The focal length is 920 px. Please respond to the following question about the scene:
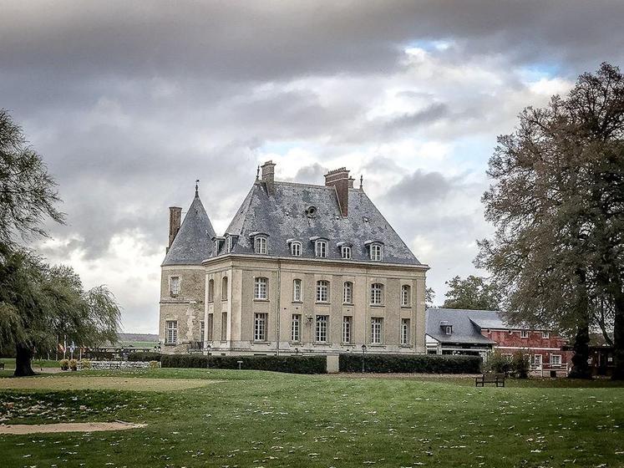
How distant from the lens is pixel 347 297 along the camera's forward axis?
57469 mm

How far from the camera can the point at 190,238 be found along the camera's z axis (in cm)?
6325

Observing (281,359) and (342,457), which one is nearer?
(342,457)

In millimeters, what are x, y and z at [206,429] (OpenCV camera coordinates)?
(-2041, 3782, 17844)

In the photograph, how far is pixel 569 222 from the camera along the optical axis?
120ft

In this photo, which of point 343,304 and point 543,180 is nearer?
point 543,180

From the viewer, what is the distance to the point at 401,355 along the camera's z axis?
49.9 m

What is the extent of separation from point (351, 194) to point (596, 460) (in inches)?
1908

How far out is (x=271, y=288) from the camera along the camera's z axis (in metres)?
55.3

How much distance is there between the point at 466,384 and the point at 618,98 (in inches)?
554

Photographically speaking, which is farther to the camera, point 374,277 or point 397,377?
point 374,277

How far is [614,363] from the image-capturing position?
40.2 metres

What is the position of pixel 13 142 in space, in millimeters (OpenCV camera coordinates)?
(-8573, -2629, 26453)

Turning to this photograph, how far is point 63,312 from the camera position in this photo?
39.8m

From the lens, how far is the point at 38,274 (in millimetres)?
32406

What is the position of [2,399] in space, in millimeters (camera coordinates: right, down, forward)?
(-8441, 4516, 25062)

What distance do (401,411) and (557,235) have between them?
18.8 metres

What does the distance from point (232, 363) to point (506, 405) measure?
25436 millimetres

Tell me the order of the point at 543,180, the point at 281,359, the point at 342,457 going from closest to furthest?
the point at 342,457
the point at 543,180
the point at 281,359

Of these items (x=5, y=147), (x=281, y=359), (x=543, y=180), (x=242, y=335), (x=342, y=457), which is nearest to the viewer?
(x=342, y=457)

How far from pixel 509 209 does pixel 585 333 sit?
636cm

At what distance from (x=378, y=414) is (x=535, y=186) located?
21.9 metres

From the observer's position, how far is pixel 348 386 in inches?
1071
